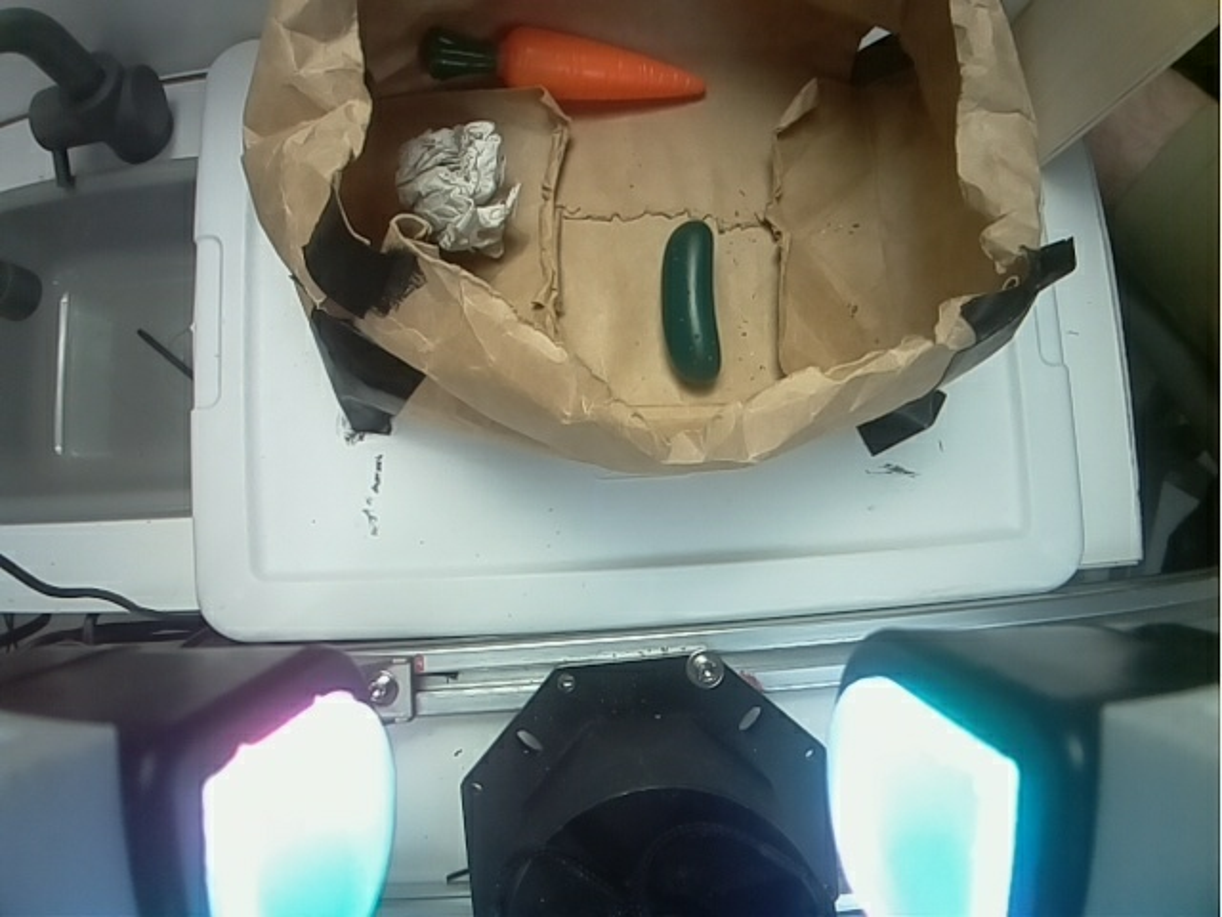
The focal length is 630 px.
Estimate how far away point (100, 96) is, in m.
0.277
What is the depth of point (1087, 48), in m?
0.244
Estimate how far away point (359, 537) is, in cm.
28.5
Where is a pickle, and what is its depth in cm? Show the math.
Position in the image: (688, 300)
Opposite edges: (683, 224), (694, 388)
Span in pixels = sqrt((694 - 683)^2 + (388 - 224)^2) = 164 px
Physical span: about 7.2 cm
Distance from the camera = focal length * physical span / span in pixels = 630 * 7.2 / 164 = 27.7 cm
